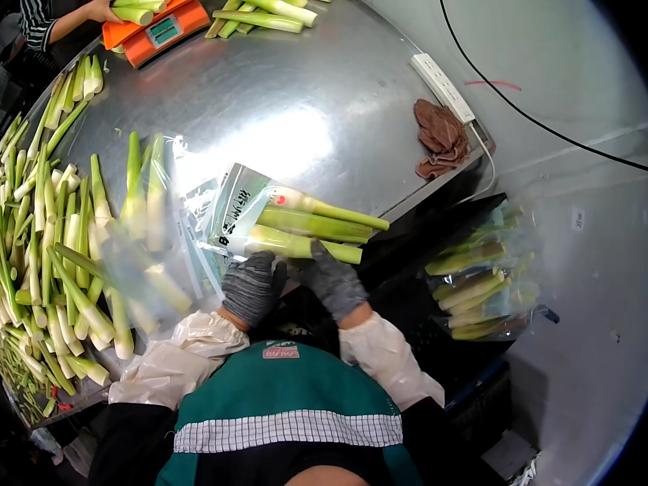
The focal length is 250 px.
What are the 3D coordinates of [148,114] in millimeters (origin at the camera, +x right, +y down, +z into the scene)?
(-394, -302, 409)

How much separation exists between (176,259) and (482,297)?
730 mm

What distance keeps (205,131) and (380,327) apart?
480 mm

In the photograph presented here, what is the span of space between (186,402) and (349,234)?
0.34m

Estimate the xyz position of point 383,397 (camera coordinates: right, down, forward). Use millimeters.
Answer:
(72, 176, 241)

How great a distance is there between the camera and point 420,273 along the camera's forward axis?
0.70m

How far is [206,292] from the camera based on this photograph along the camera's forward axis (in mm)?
420

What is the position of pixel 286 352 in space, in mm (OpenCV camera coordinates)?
(-42, 128, 269)

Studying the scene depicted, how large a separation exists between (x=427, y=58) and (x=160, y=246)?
74.2cm

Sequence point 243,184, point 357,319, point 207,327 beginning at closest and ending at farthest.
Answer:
point 207,327 → point 357,319 → point 243,184

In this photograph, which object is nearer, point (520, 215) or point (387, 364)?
point (387, 364)

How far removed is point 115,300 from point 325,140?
52.6cm

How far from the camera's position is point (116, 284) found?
34.4 cm

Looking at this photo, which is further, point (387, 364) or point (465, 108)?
point (465, 108)

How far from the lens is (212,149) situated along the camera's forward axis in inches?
16.98

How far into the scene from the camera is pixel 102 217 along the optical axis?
0.36 m

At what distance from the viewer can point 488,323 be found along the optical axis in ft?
1.83

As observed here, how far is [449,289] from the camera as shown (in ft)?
2.16

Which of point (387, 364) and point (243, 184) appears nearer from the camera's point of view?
point (387, 364)

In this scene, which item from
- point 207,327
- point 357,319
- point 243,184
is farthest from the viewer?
point 243,184

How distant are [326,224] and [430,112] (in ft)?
1.17

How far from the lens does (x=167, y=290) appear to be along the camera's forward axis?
0.39 metres

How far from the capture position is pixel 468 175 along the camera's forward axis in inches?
25.97
